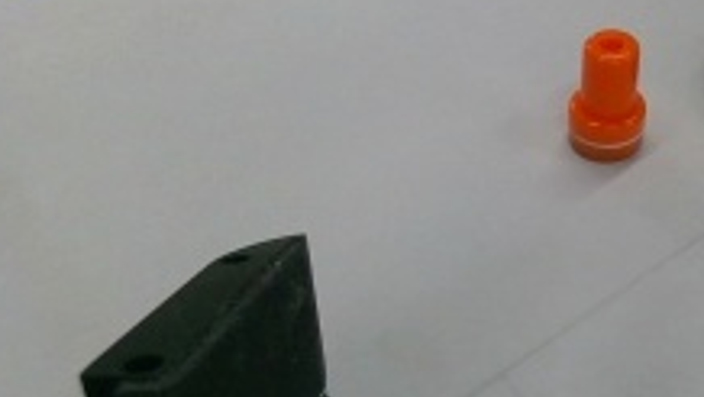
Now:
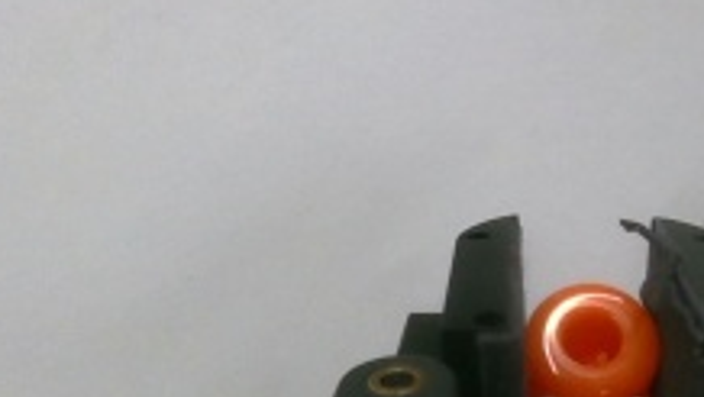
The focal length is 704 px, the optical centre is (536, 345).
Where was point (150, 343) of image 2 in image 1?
[373, 71]
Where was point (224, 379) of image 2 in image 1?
[413, 89]
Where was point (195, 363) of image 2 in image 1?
[398, 81]
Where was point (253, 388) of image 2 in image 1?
[429, 95]
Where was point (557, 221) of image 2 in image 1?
hidden
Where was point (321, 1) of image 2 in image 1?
out of view
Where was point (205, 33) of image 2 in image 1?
out of view
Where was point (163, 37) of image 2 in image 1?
out of view
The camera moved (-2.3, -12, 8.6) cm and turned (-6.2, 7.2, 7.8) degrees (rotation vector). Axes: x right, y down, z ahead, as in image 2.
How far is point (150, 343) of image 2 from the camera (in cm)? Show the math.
In image 1: (373, 71)
Lens distortion: small
Corrected for the turn = (373, 71) rotated by (6.2, -7.2, -7.8) degrees = (221, -1)
Disparity in y = -1 - 343 = -344 px
Pixels from centre = -1 - 345 = -346 px
Depth = (focal length * move down - pixels from centre * move ahead) / disparity = (704 * (-12) - (-346) * 8.6) / (-344) = (-8448 - (-2975.6)) / (-344) = -5472.4 / (-344) = 15.9 cm
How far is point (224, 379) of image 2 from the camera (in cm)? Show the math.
In image 1: (413, 89)
Lens distortion: small
Corrected for the turn = (413, 89) rotated by (6.2, -7.2, -7.8) degrees = (269, 16)
Disparity in y = 16 - 379 = -363 px
Pixels from centre = 16 - 345 = -329 px
Depth = (focal length * move down - pixels from centre * move ahead) / disparity = (704 * (-12) - (-329) * 8.6) / (-363) = (-8448 - (-2829.4)) / (-363) = -5618.6 / (-363) = 15.5 cm
